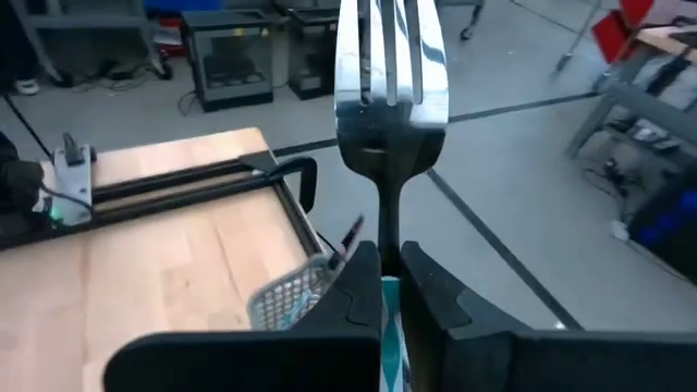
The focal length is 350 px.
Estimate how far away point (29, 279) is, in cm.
46.9
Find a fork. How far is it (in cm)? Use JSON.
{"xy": [390, 102], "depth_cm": 9.7}
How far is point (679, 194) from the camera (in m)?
1.648
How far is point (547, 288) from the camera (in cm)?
158.5
